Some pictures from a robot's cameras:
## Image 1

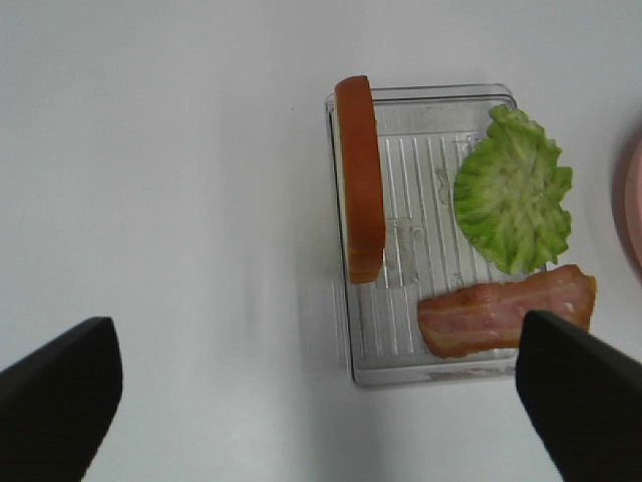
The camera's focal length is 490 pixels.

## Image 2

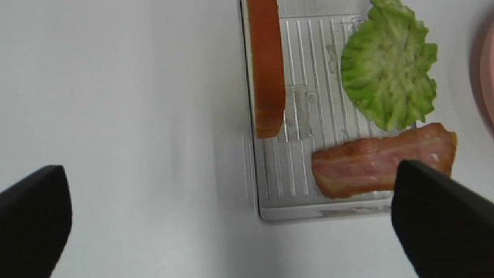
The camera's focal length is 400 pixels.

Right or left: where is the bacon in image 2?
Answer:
Right.
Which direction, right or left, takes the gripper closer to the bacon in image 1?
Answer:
Right.
